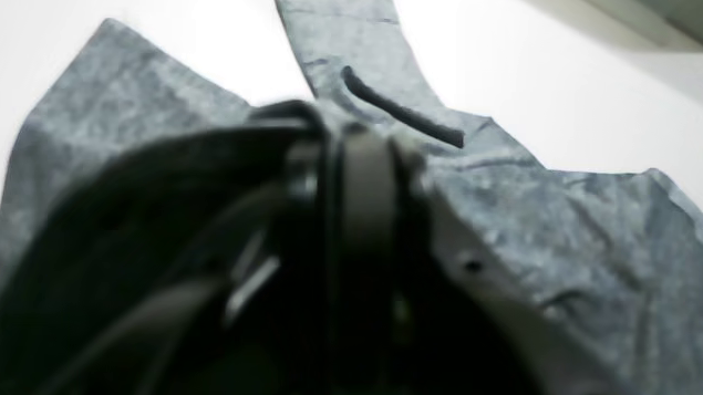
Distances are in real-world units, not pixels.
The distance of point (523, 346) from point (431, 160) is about 32 centimeters.
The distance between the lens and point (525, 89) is 49 centimeters.
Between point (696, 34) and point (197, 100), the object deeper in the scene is point (696, 34).
